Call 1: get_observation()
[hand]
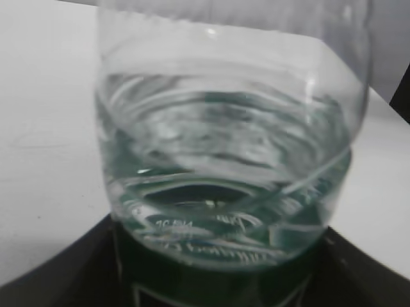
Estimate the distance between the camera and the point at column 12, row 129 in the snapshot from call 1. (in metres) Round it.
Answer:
Approximately 0.20 m
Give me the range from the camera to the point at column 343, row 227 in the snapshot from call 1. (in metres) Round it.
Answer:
Approximately 0.17 m
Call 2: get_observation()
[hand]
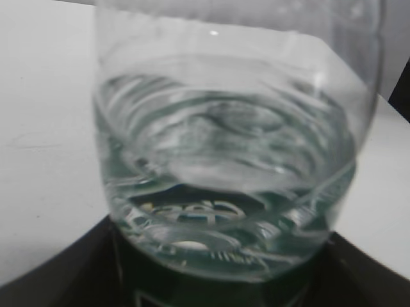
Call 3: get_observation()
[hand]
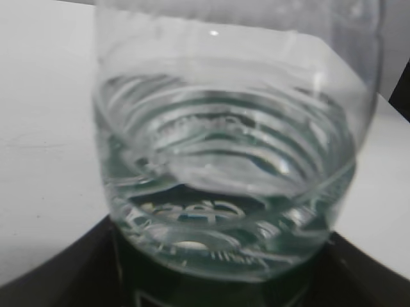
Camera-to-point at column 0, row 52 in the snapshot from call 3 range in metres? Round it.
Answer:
Approximately 0.29 m
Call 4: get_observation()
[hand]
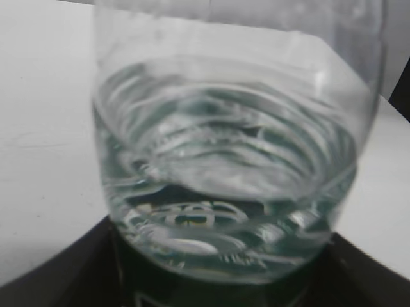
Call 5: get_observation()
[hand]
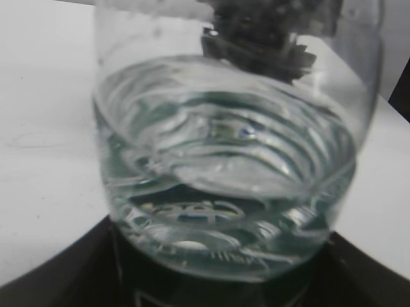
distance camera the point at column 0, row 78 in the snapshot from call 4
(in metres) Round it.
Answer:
Approximately 0.25 m
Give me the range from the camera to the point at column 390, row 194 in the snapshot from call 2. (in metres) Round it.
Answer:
Approximately 0.20 m
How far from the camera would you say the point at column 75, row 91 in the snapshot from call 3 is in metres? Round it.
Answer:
Approximately 0.25 m
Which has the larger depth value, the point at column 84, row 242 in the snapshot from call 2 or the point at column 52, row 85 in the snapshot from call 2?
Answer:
The point at column 52, row 85 in the snapshot from call 2
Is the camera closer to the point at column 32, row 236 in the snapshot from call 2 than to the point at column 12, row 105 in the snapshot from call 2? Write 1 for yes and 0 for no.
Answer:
1
